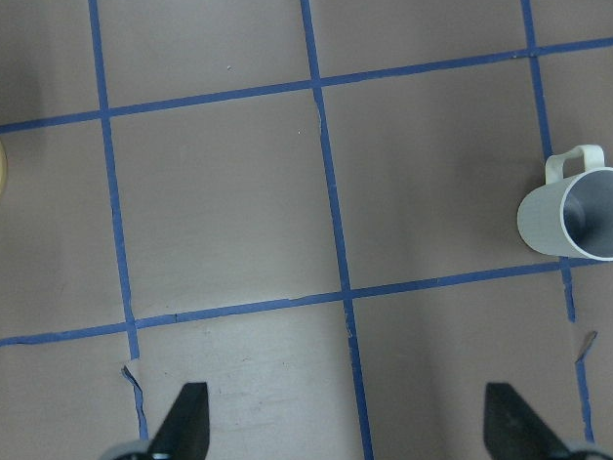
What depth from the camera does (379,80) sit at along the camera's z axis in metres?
0.506

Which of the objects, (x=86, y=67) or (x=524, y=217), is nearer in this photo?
(x=524, y=217)

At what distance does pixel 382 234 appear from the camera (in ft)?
1.637

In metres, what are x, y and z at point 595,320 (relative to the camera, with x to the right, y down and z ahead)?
(0.316, 0.099, 0.492)

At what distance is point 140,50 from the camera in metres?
0.512

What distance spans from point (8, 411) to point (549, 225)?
0.600m

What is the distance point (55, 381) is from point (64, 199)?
0.661 feet

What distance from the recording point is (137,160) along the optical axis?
50.7 cm

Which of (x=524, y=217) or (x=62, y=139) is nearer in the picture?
(x=524, y=217)

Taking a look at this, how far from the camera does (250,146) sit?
50.5 centimetres

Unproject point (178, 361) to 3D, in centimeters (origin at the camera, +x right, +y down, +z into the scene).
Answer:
(-14.1, 14.5, 49.8)

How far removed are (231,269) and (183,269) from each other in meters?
0.054

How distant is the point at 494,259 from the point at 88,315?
17.80 inches

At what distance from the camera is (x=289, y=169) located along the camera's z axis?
0.504m

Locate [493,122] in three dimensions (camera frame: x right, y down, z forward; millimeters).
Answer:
(207, -119, 502)

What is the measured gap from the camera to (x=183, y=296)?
50.1 centimetres

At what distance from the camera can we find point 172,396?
49.7 cm

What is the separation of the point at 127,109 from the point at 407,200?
329 mm

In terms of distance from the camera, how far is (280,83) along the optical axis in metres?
0.508

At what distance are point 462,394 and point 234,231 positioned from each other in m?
0.305
